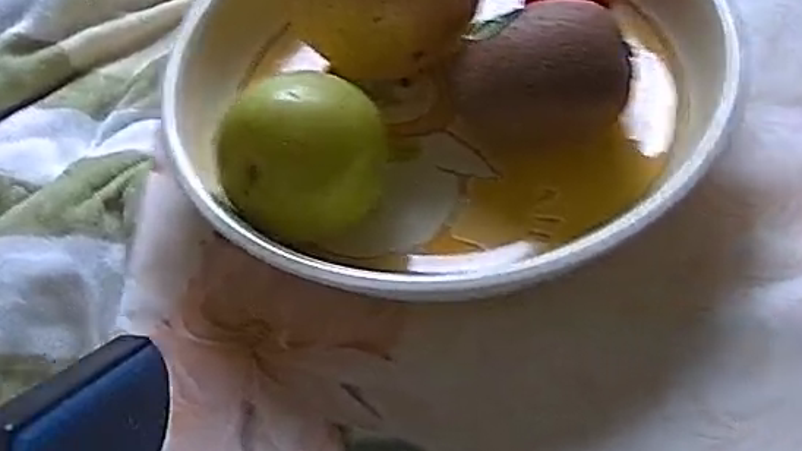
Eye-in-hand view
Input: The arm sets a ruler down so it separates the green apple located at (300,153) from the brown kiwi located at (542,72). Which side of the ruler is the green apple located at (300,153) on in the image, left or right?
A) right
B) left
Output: B
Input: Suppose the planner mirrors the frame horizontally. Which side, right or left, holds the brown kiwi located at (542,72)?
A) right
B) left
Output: B
